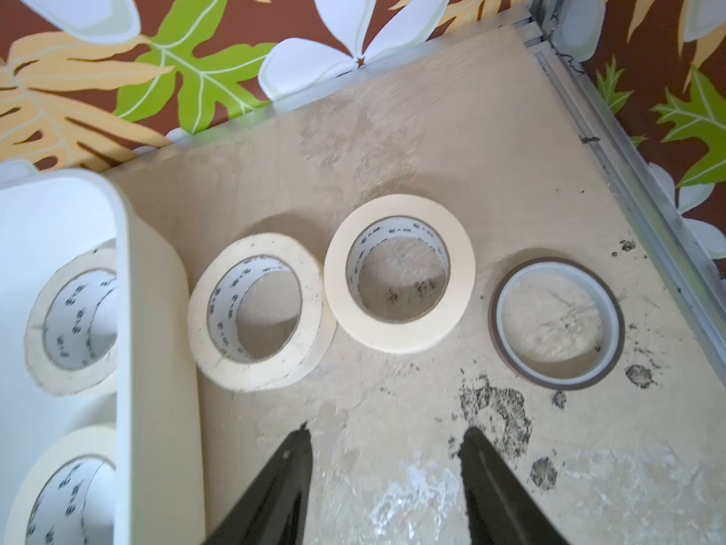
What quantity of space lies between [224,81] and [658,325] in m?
0.457

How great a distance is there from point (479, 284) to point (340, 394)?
142 millimetres

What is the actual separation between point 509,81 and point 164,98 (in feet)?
1.200

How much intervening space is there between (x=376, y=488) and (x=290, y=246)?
0.185 metres

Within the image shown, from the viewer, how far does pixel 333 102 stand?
336 millimetres

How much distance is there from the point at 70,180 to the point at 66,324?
0.128m

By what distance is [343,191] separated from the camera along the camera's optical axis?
0.302 m

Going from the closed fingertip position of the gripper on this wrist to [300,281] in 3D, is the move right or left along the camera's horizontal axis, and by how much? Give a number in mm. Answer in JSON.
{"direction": "left", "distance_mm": 55}

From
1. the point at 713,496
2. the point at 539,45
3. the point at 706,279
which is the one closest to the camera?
the point at 713,496

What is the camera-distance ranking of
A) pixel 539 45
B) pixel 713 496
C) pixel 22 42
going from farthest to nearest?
pixel 539 45 > pixel 22 42 > pixel 713 496

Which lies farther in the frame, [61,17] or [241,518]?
[61,17]

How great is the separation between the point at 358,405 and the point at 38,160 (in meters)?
0.445

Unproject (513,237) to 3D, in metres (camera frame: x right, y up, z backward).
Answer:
(0.130, 0.028, -0.255)

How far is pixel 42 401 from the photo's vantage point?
30.3 cm

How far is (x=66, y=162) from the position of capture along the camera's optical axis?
38.4cm

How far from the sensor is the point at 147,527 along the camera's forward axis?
177mm

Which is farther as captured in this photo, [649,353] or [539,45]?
[539,45]

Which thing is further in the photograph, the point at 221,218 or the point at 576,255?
the point at 221,218

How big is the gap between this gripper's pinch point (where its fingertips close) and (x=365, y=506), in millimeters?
170

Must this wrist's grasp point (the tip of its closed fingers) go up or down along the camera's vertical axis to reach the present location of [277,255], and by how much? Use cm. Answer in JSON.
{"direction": "up", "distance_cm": 6.3}

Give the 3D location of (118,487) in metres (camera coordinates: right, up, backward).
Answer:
(-0.130, -0.107, -0.171)

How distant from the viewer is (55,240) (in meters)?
0.312

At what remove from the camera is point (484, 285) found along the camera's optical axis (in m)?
0.250

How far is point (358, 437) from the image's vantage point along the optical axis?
0.239 meters

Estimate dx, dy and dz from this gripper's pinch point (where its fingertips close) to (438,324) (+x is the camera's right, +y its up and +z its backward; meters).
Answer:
(0.047, 0.016, -0.120)

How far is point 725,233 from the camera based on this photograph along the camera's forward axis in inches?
9.53

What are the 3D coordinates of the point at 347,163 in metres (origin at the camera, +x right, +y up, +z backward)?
(-0.015, 0.102, -0.310)
